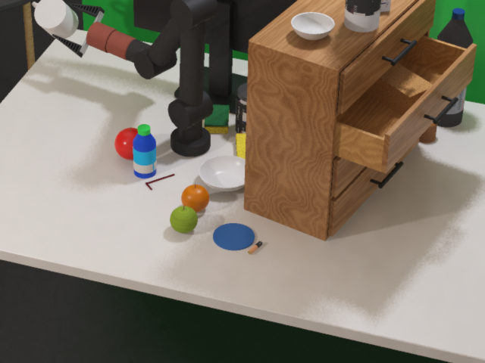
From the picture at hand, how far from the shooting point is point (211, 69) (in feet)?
11.552

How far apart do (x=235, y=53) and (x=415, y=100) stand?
3.082ft

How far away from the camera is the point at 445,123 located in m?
3.468

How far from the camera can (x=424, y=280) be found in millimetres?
2989

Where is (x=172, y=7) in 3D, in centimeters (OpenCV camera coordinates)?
(-16.0, -39.7, 313.2)

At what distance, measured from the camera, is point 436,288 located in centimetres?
296.9

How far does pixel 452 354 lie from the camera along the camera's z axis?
9.223ft

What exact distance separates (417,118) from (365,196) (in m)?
0.292

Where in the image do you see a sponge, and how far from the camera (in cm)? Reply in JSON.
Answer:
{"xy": [218, 119], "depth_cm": 343.0}

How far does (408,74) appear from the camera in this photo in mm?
3122

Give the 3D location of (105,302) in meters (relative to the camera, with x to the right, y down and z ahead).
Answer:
(-0.423, 0.373, 4.243)

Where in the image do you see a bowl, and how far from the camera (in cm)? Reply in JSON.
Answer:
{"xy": [223, 172], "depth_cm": 328.8}

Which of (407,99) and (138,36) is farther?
(138,36)

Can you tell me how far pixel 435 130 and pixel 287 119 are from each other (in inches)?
22.90

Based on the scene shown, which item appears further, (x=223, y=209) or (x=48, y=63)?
(x=48, y=63)

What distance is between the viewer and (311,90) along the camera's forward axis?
9.483ft

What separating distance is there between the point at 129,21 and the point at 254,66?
1.081 meters

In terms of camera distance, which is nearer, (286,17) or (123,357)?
(286,17)

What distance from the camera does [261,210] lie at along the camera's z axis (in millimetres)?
3151
